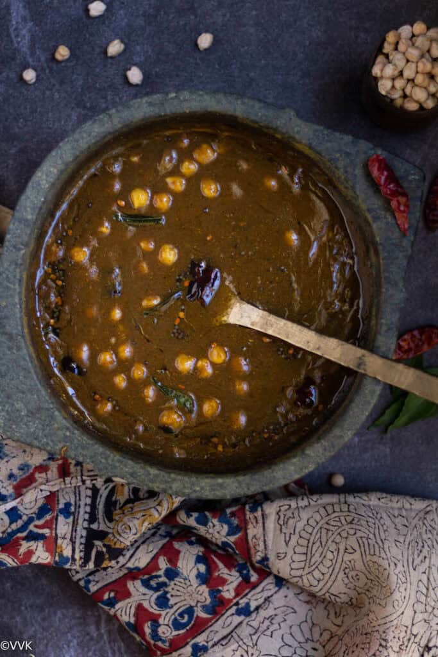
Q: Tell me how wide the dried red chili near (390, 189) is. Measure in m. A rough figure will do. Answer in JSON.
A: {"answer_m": 0.01}
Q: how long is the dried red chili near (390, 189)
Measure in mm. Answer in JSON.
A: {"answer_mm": 46}
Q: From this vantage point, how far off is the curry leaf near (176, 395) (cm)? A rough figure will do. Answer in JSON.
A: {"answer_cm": 55}
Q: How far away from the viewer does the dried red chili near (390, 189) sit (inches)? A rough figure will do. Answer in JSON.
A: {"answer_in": 21}
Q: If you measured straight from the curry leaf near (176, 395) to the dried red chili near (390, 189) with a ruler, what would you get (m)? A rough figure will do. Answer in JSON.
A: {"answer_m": 0.17}
